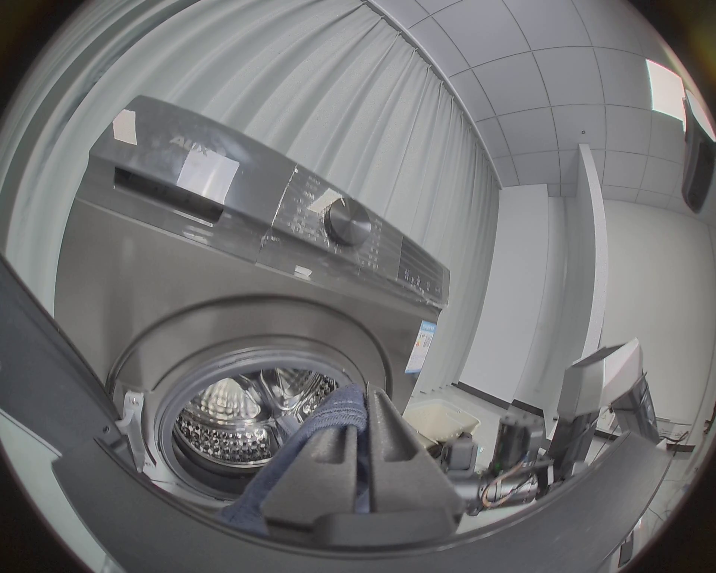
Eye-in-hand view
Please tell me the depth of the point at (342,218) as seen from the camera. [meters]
0.211
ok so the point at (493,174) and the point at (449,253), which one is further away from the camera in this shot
point at (493,174)
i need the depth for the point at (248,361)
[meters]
0.189
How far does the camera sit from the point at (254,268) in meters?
0.178
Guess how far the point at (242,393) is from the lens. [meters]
0.448
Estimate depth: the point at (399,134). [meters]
1.004
